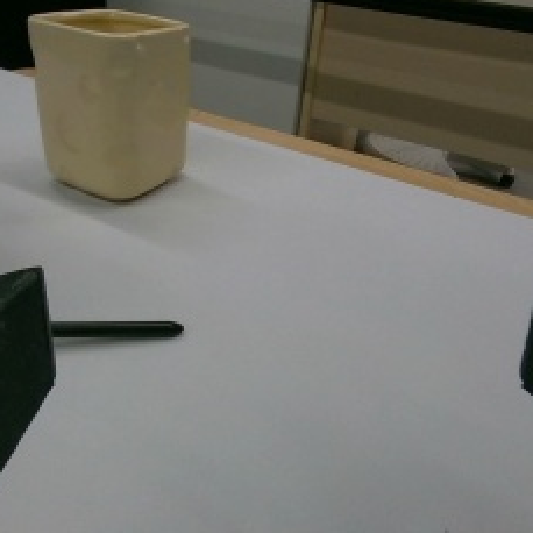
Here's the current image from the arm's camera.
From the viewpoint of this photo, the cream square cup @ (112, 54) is 29 centimetres away.
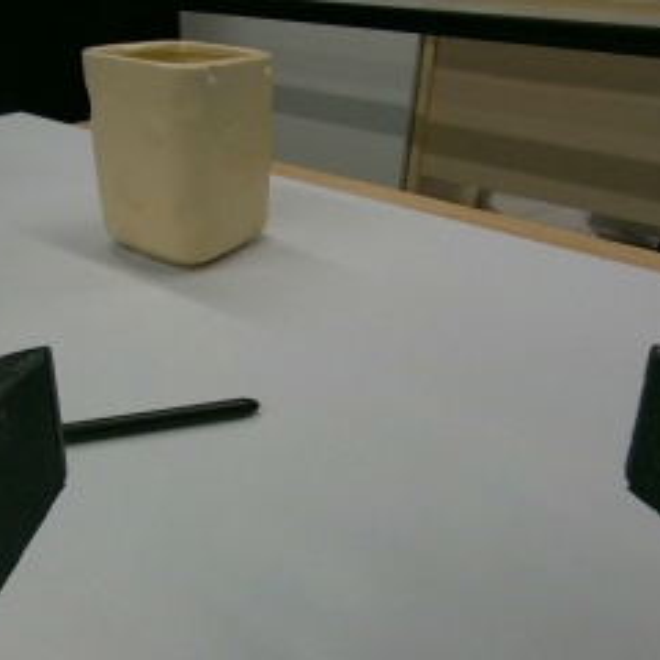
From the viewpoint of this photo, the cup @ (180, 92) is 28 centimetres away.
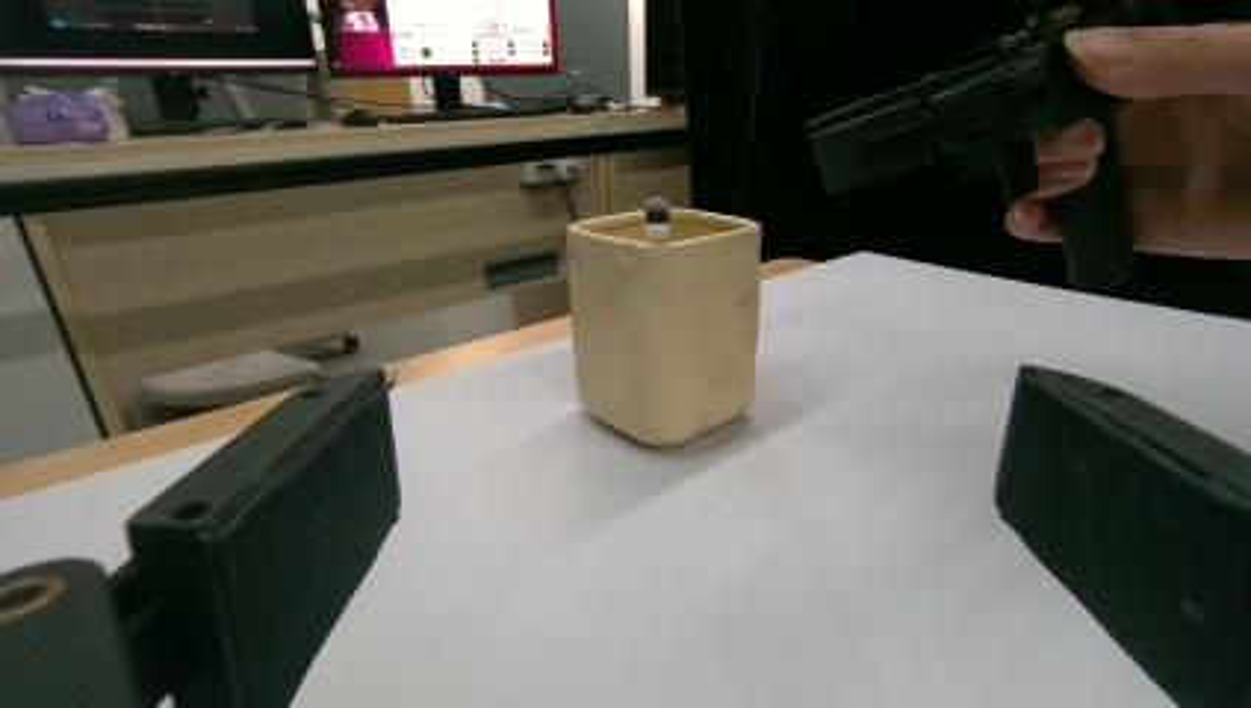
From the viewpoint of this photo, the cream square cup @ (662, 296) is 29 centimetres away.
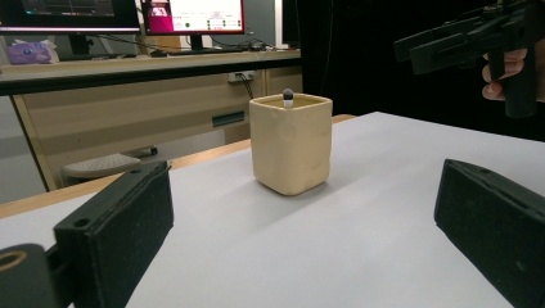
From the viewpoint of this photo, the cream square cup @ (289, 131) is 30 centimetres away.
